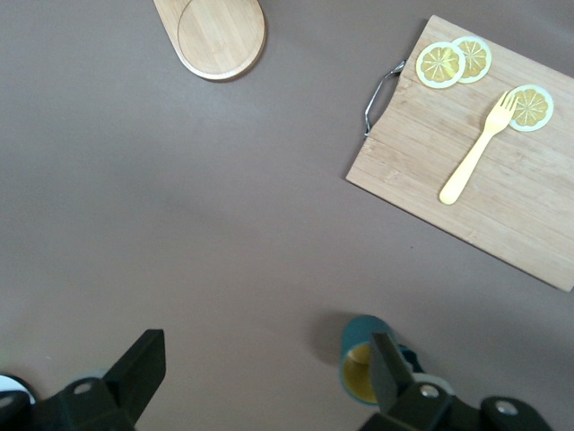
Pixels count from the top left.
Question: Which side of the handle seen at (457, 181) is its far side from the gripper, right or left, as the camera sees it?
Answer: right

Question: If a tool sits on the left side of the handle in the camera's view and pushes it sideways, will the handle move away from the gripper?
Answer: yes

